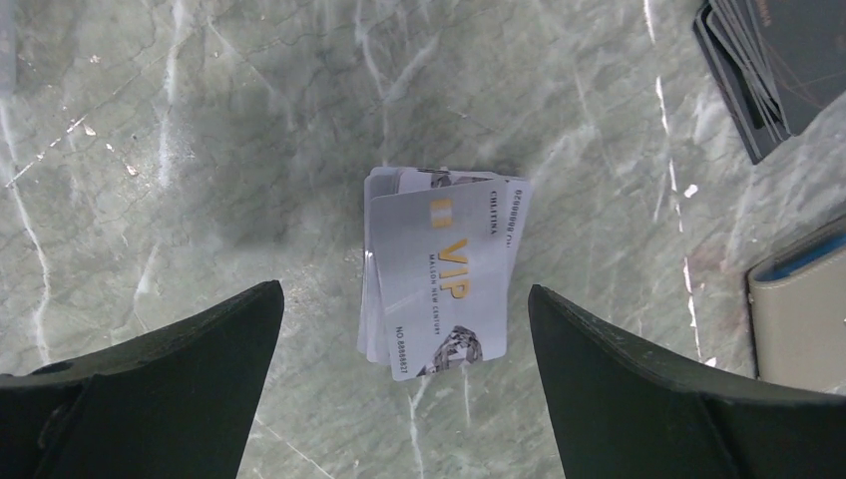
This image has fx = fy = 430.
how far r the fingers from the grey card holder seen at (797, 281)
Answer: 22.1 centimetres.
